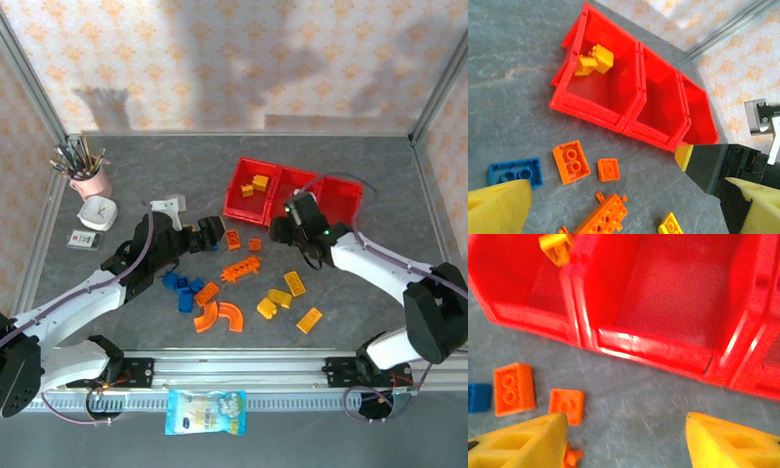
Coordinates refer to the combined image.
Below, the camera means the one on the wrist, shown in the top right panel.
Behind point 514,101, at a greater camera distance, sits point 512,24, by 0.046 metres.
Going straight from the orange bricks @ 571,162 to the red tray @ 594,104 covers 0.086 metres.
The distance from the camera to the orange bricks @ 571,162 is 0.251 metres.
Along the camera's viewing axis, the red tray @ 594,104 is 0.276 metres out.
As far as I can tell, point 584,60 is 0.314 metres from the camera.
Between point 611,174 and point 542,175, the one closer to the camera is point 542,175.
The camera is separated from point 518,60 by 0.278 metres.
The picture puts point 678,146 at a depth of 0.254 metres.
